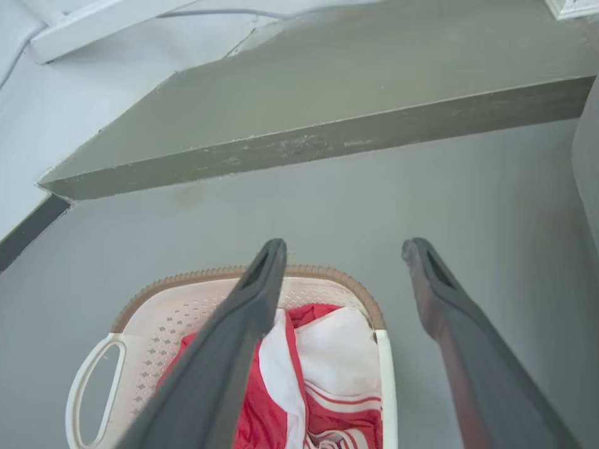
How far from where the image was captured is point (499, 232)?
1.133 ft

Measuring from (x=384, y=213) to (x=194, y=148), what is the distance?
1.090ft

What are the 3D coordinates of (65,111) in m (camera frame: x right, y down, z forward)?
(-0.451, -0.218, 0.626)

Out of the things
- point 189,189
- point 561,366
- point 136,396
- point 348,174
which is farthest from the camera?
point 189,189

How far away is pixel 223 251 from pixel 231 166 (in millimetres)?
153

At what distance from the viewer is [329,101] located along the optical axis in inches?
18.12

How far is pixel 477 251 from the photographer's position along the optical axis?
0.347 m

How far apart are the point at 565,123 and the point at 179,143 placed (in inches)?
23.59

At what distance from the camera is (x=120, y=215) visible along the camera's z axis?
0.651 m

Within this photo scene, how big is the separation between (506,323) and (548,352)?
0.044m

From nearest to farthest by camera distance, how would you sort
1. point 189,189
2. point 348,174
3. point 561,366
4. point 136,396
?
point 561,366 → point 136,396 → point 348,174 → point 189,189

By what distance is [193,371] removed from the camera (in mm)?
64

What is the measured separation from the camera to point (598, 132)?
0.686ft

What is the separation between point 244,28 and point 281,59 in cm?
22.5

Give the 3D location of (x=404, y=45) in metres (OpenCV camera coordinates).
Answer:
(0.165, -0.282, 0.458)

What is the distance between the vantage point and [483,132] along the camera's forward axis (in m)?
0.413

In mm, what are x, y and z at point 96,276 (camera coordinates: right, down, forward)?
(-370, 95, 597)

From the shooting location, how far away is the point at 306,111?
47.1 centimetres

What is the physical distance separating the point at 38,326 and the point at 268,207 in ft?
1.601

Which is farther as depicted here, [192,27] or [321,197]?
[192,27]

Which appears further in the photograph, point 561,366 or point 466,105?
point 466,105

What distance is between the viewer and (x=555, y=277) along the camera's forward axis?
0.982 ft

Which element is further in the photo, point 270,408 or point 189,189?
point 189,189
